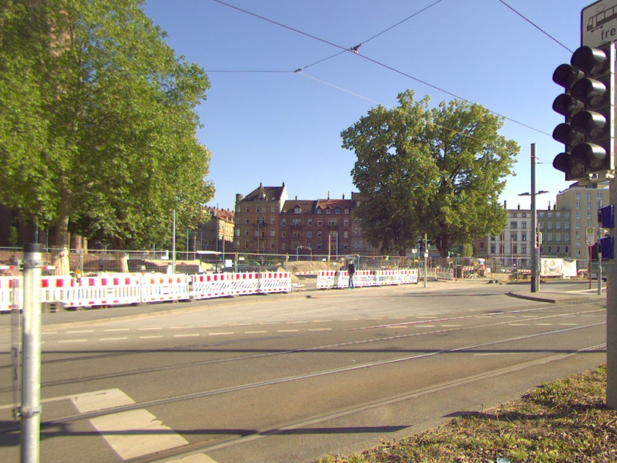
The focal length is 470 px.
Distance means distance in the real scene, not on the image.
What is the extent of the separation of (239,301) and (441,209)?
35.9 metres

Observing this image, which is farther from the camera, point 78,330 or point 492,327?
point 78,330

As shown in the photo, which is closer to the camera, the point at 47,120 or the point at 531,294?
the point at 531,294

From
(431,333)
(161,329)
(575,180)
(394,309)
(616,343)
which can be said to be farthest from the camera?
(394,309)

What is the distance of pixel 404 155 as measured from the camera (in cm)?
4983

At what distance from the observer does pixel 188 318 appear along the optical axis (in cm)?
1254

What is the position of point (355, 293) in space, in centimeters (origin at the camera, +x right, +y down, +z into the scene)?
(226, 281, 2187)

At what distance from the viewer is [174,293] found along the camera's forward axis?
63.8 feet

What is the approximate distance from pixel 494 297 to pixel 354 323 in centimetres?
969

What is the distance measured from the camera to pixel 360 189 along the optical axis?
55804 mm

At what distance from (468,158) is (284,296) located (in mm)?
37821

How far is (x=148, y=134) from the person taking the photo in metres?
27.6

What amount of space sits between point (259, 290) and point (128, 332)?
13.3 metres

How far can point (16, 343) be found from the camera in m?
8.84

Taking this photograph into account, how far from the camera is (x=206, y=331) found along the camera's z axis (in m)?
9.78

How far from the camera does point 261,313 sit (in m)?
13.2

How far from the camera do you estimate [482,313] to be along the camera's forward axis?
12455 millimetres

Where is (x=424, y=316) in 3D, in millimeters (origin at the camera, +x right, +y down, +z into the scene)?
(3120, 2176, 12222)

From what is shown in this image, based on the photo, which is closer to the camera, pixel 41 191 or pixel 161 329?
pixel 161 329

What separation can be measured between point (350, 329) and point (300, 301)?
800 cm

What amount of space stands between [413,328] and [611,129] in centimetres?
662

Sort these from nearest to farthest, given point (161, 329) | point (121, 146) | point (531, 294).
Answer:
1. point (161, 329)
2. point (531, 294)
3. point (121, 146)

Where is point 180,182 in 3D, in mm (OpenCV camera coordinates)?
(-8680, -3223, 33843)
